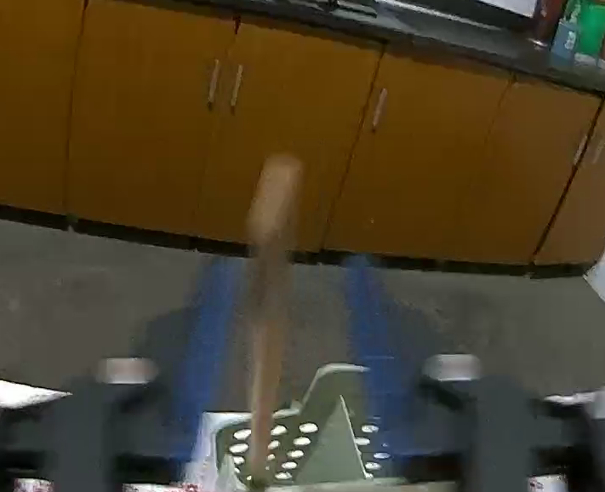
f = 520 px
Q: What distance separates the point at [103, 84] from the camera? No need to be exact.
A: Approx. 118 cm
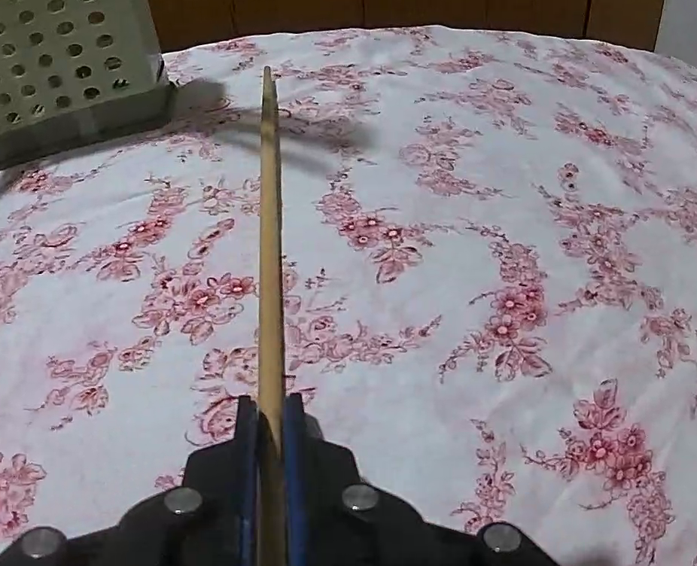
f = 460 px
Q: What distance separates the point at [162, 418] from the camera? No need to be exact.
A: Approx. 13 cm
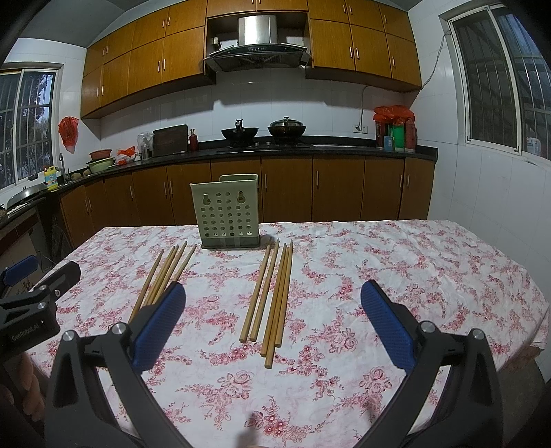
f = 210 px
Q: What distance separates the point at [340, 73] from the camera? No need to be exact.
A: Approx. 146 cm
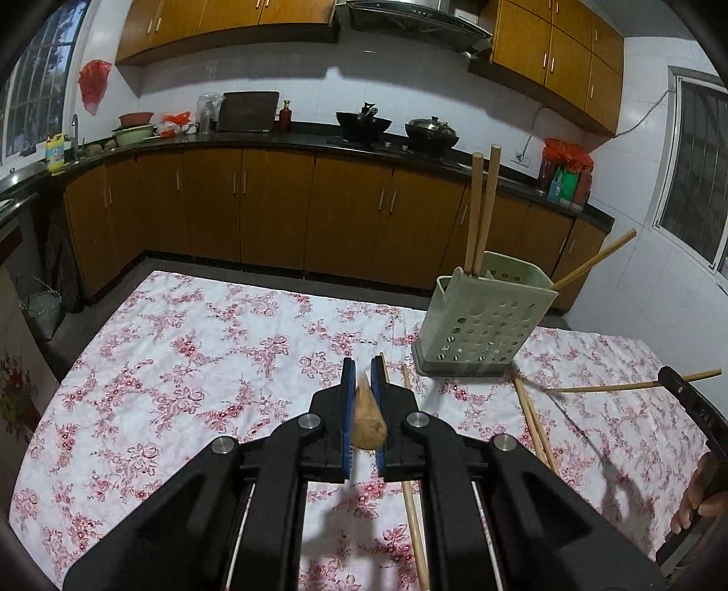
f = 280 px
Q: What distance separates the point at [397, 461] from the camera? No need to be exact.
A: Approx. 6 cm
